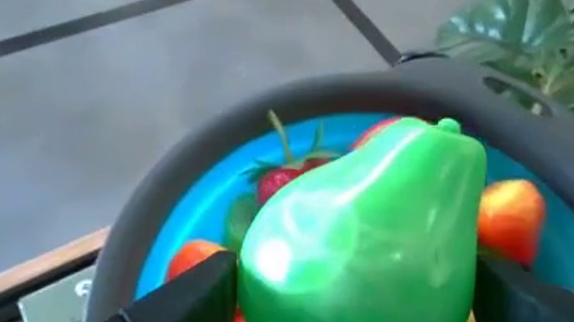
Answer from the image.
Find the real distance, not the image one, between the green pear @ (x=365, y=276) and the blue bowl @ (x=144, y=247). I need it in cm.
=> 10.2
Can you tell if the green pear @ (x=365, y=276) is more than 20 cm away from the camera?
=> no
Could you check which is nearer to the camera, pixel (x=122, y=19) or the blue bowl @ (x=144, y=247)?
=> blue bowl @ (x=144, y=247)
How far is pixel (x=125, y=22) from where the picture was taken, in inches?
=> 70.8
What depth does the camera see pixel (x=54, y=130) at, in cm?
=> 150.0
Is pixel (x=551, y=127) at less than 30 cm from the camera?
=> yes
